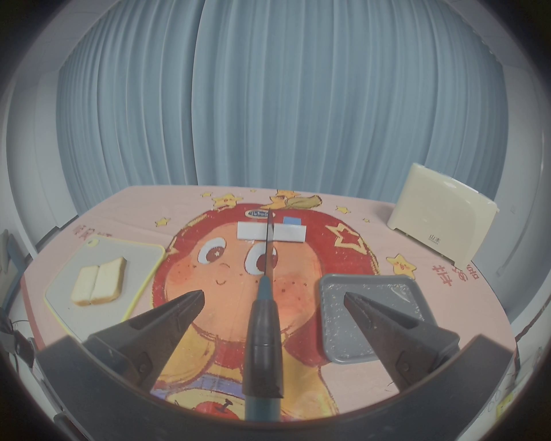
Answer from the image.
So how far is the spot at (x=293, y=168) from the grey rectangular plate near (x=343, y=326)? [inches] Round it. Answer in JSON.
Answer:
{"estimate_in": 35}
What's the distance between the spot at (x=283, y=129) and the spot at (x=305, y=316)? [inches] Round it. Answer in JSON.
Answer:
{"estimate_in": 35}
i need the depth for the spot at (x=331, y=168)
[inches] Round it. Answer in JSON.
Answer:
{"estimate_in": 35}
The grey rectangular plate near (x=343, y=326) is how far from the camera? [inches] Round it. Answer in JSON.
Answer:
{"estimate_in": 5}
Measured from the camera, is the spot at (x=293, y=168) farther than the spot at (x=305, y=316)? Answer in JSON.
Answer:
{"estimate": true}
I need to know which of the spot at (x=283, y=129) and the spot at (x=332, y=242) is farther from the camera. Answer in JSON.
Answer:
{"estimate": "spot at (x=283, y=129)"}
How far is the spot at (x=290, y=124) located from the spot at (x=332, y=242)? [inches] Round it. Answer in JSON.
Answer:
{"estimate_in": 30}
